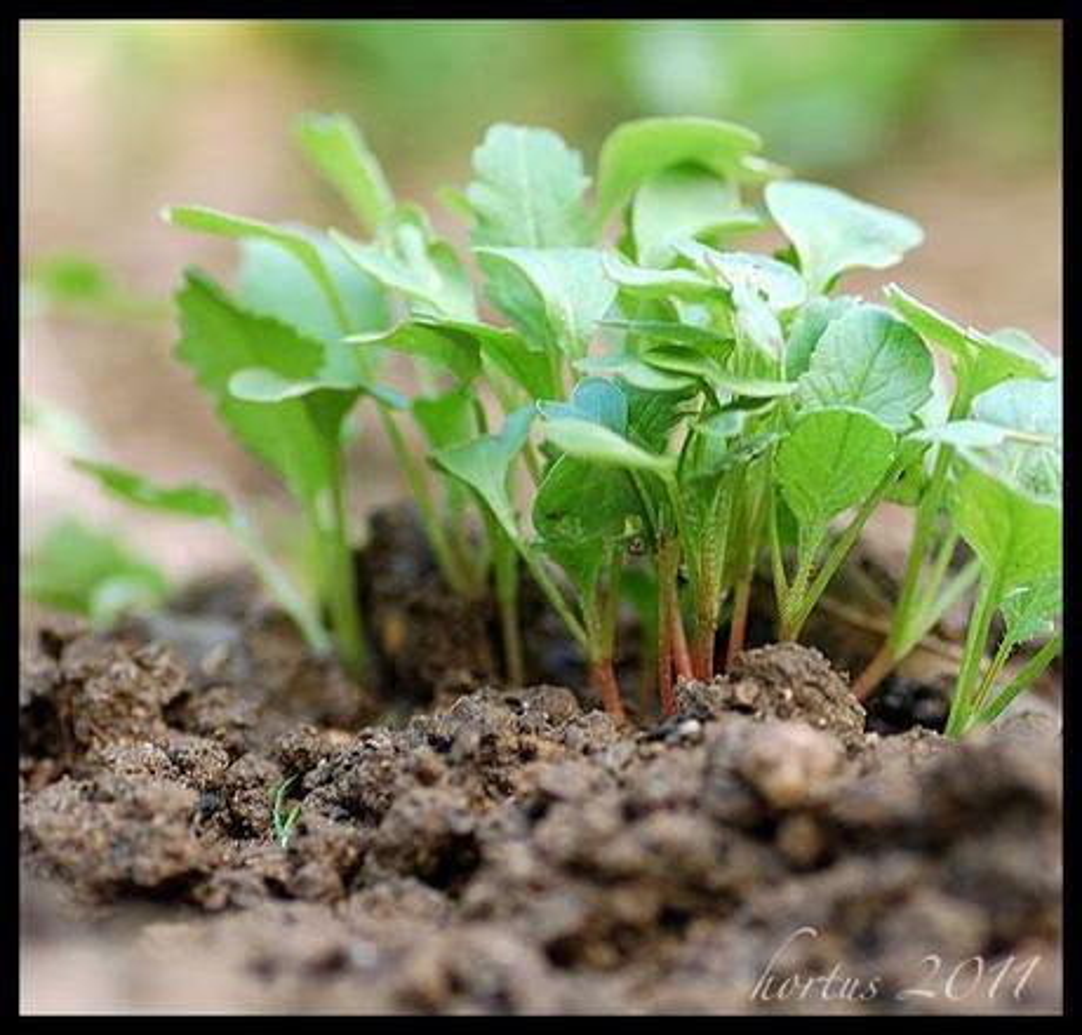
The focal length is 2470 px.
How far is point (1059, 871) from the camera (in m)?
0.200
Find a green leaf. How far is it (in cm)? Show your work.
Position in the image: (274, 351)
Edge pixels: (186, 278), (335, 478)
Size in the image = sqrt((335 - 186)^2 + (478 - 278)^2) = 249 px
True size ≈ 2.9 cm
Depth = focal length * true size / size in the image = 2470 * 2.9 / 249 = 28.8 cm
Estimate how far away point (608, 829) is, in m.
0.204
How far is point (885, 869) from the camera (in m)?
0.200
